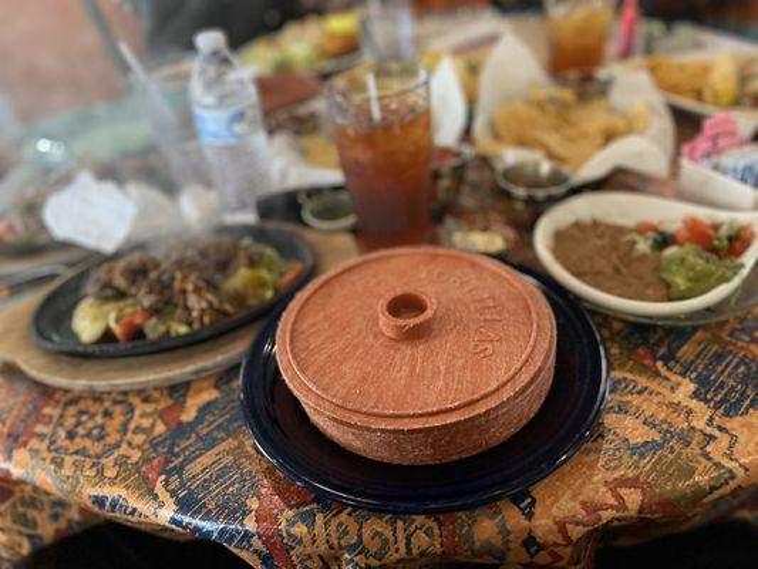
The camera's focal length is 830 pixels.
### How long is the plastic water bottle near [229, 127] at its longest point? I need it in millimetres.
190

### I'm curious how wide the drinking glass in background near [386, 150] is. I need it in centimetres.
8.2

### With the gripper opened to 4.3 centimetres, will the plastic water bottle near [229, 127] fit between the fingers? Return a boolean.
False

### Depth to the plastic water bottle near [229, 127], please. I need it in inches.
30.6

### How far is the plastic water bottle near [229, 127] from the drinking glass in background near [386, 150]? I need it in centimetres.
15.5

